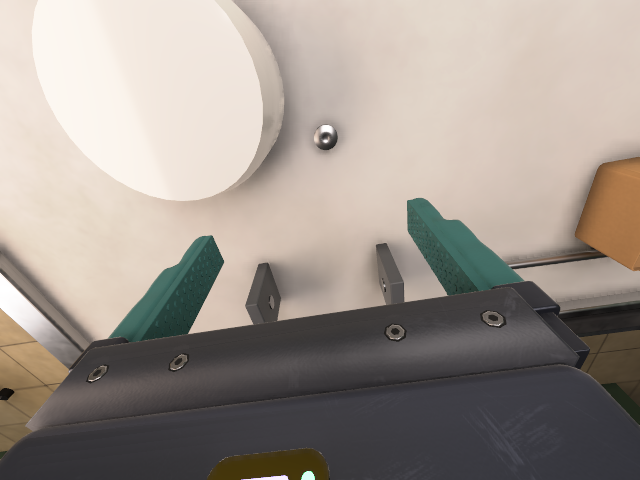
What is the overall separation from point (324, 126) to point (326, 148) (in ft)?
0.113

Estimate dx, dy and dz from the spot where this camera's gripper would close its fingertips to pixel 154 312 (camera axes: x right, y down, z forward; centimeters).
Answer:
(-5.8, 3.2, -5.2)

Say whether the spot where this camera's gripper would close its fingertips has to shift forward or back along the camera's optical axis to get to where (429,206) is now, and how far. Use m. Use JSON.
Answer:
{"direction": "back", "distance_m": 0.022}

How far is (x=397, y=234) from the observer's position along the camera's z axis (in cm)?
54.9

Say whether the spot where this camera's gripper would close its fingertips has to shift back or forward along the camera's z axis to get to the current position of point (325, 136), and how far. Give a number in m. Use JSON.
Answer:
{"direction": "forward", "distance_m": 0.281}

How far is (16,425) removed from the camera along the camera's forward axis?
8.345 feet

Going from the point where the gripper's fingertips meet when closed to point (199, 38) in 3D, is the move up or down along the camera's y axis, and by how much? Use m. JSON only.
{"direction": "up", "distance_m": 0.200}

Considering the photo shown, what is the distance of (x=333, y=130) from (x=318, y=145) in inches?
1.34

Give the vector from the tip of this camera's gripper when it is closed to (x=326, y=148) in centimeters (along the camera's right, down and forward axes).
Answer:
(1.7, -15.0, 29.1)

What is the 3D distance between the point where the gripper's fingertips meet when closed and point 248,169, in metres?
0.225

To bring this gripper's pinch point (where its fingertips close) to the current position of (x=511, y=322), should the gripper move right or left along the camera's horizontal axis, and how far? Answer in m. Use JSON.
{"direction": "right", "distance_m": 0.045}

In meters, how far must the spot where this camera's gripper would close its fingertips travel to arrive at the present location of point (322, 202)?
0.364

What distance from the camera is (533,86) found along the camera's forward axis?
414 mm

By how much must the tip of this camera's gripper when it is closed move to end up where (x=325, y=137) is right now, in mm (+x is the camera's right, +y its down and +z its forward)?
(15, -166, 283)

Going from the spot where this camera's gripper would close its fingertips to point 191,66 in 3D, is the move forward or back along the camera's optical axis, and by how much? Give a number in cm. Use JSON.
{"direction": "forward", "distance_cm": 12.6}

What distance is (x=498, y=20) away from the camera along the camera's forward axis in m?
0.372

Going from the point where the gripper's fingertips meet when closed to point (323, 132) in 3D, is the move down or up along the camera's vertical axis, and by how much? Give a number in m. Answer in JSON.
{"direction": "up", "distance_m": 0.171}

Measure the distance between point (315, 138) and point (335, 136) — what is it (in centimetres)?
3.3

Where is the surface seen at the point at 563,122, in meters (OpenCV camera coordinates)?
(0.410, -0.198, 0.442)

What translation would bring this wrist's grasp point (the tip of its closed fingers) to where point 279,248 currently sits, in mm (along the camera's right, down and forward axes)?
(-81, 22, 410)
